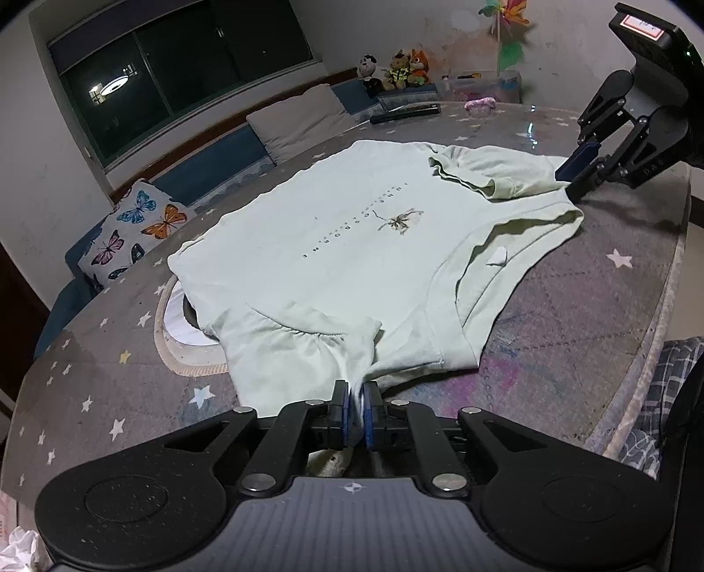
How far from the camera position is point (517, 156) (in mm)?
295

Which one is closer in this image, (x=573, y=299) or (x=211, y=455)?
(x=211, y=455)

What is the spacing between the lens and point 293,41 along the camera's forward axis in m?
2.237

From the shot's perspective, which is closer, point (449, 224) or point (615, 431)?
point (615, 431)

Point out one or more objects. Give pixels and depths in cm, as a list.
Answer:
- desk (593,308): 16.3 cm
- single T-shirt (343,247): 30.1 cm

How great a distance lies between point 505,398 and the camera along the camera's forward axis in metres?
0.148

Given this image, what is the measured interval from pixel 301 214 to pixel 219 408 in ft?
0.874

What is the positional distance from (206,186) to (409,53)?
158.7 cm

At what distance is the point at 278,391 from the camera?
0.555 ft

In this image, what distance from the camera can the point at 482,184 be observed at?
0.288 m

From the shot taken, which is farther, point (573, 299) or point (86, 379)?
point (86, 379)

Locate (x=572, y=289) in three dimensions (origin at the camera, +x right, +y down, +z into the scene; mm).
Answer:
(143, -12, 180)

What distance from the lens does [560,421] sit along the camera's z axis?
0.128 m

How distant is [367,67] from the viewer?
1897 millimetres

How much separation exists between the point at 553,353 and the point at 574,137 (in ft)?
1.299

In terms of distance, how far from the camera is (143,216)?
1380 millimetres

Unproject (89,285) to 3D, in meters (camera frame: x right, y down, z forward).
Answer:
(-1.535, -0.127, 1.416)

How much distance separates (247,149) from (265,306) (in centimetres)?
189.4
